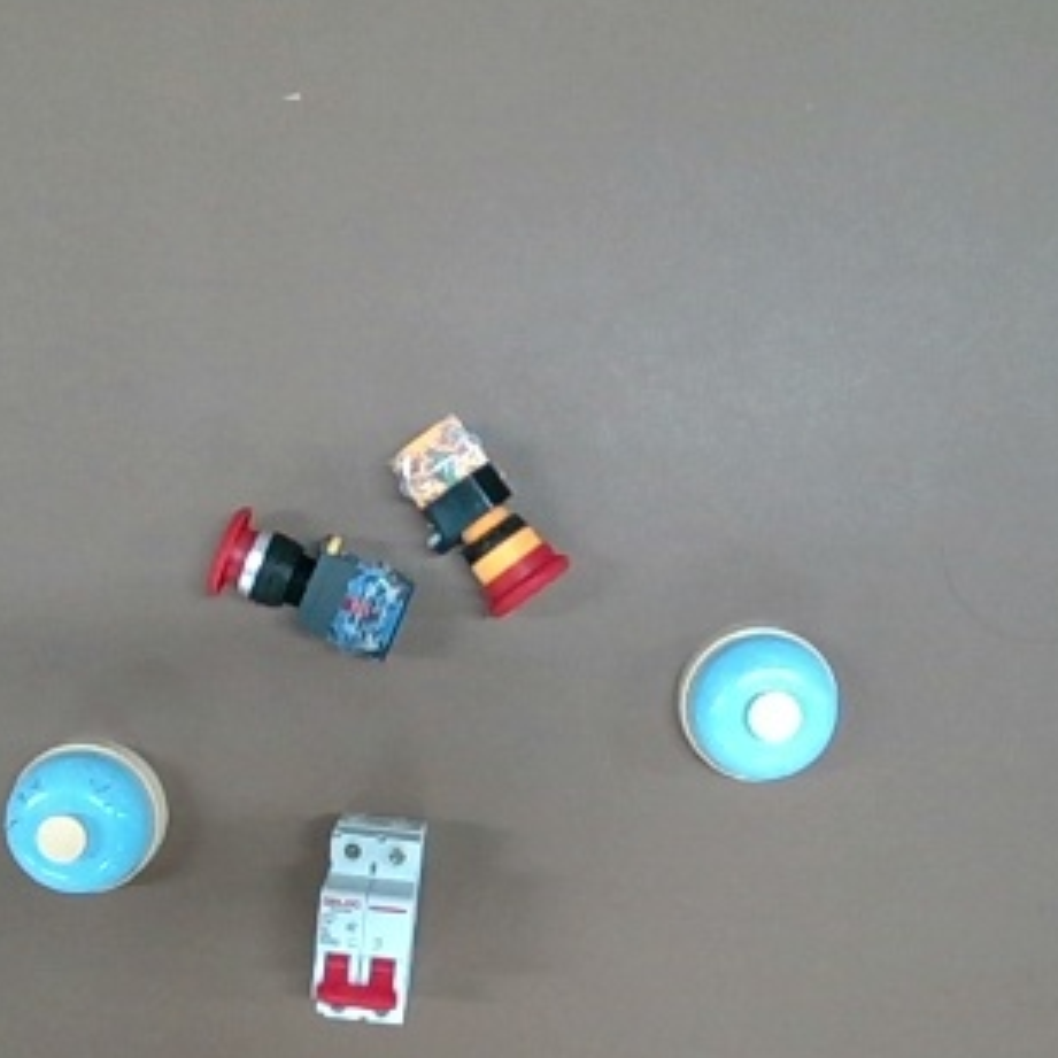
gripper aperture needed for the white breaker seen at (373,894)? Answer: That'd be about 1.4 inches.
